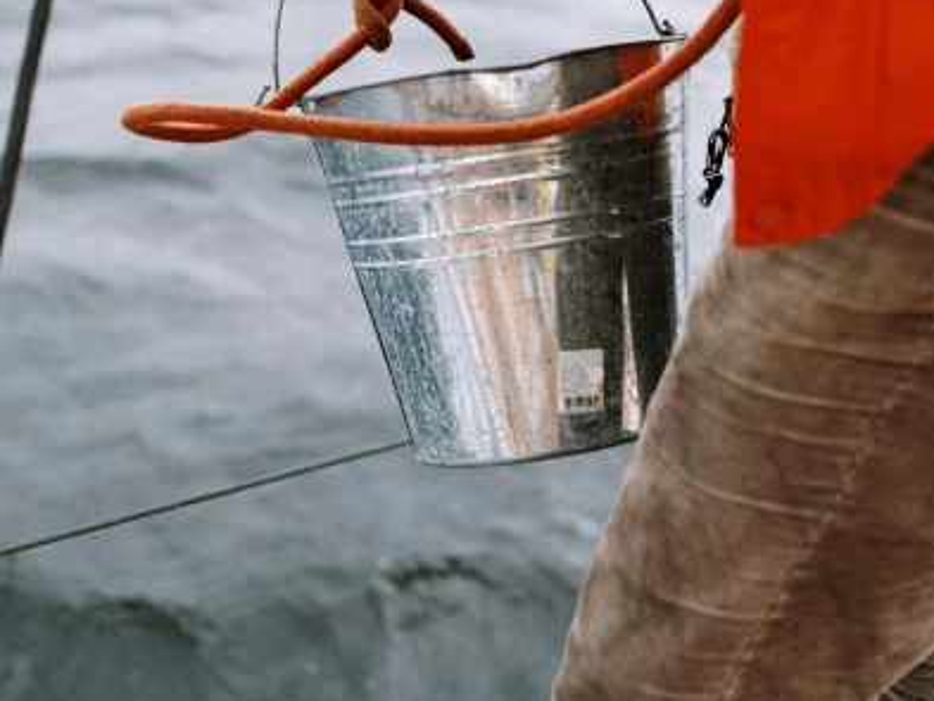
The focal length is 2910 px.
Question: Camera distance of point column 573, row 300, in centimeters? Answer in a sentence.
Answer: The estimated depth of point column 573, row 300 from the camera is 203.6 cm.

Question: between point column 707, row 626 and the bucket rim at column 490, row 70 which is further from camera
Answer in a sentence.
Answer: Between the bucket rim at column 490, row 70 and point column 707, row 626, the one that lies farther from the camera is the bucket rim at column 490, row 70.

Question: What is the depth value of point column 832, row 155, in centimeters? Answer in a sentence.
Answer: Point column 832, row 155 lies at roughly 148.1 cm from the camera.

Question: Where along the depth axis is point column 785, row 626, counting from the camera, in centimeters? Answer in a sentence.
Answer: From the viewpoint of this photo, point column 785, row 626 is 159.5 cm away.

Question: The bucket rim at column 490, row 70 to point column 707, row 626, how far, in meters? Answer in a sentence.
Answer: The straight-line distance between the bucket rim at column 490, row 70 and point column 707, row 626 is 0.499 m.

